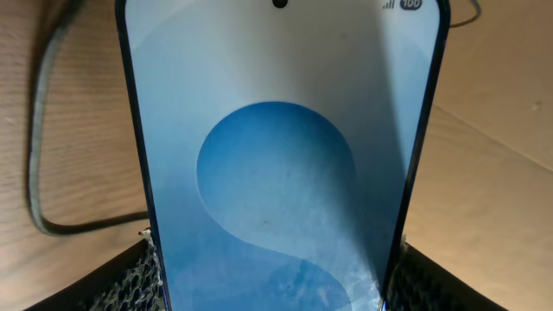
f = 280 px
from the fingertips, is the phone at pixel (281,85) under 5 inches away Yes.
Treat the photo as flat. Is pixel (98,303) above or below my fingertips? Below.
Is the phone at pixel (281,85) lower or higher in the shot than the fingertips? Higher.
